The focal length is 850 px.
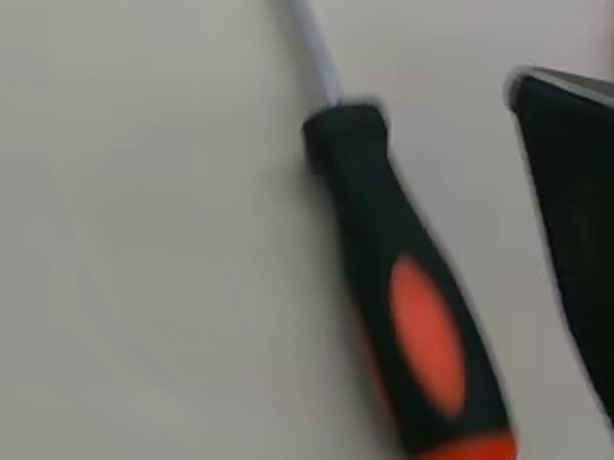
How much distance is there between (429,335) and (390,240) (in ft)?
0.080

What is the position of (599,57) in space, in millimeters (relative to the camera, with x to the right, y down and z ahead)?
(81, -49, 245)

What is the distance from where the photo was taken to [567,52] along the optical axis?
24.6 centimetres

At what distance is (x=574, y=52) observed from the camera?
246 millimetres

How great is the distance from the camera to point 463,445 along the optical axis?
185 mm

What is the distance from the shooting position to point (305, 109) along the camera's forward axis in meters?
0.236

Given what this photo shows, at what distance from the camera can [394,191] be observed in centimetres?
21.3

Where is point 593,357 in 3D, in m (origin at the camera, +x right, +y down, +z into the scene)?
(0.027, 0.012, 0.088)

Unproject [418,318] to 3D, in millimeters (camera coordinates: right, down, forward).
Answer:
(24, 19, 197)

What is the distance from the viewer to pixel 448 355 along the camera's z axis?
0.632ft

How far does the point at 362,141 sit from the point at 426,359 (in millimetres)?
58

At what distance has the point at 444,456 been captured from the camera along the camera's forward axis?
7.32 inches

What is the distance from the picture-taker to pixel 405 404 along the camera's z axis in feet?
0.632

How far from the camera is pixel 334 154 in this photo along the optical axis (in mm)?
219
